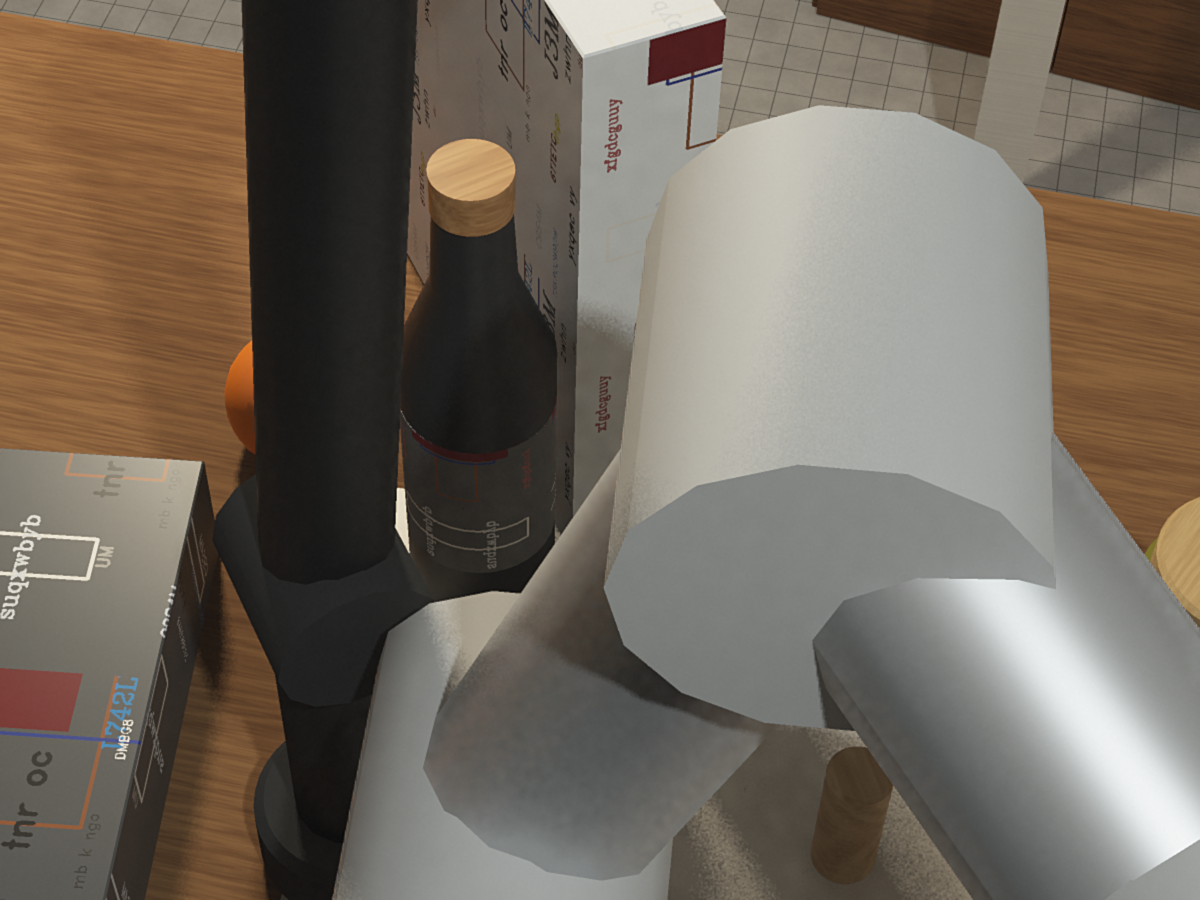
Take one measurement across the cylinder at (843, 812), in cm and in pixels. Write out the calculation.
Physical size ~ 2.4 cm
Endpoints: (819, 808), (884, 821)
Apparent size = sqrt((884 - 819)**2 + (821 - 808)**2) = 66 px
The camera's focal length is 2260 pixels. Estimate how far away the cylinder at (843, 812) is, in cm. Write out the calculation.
Distance from the camera = focal length * physical size / apparent size = 2260 * 2.4 / 66 = 82.2 cm
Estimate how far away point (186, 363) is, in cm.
101.5
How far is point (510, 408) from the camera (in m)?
0.822
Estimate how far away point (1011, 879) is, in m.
0.474
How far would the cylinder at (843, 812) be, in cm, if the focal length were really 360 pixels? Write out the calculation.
Distance from the camera = focal length * physical size / apparent size = 360 * 2.4 / 66 = 13.1 cm
